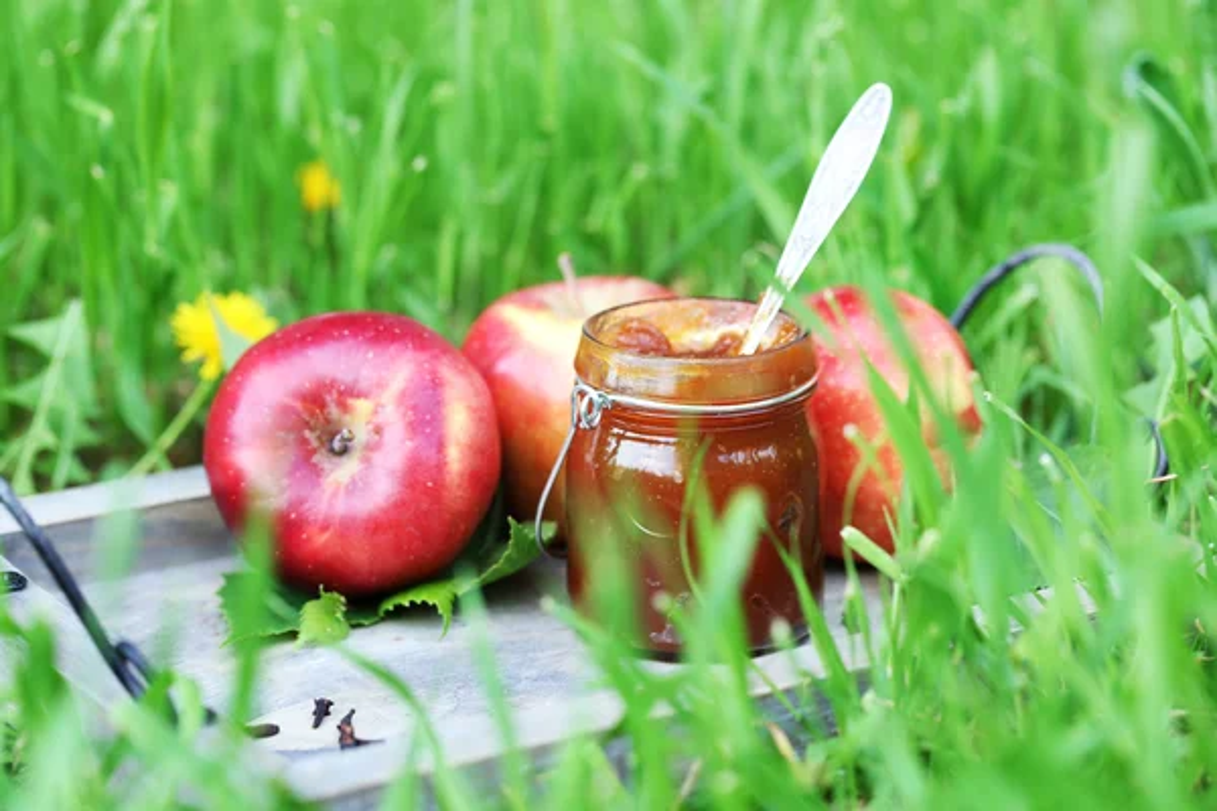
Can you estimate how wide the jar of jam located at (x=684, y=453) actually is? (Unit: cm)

6.8 cm

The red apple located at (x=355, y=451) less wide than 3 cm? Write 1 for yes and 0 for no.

0

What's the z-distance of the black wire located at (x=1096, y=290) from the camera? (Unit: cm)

67.5 cm

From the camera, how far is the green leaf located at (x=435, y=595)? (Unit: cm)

65.0 cm

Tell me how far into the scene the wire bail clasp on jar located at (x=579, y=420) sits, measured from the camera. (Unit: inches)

24.9 in

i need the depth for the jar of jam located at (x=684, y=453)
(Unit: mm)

611 mm

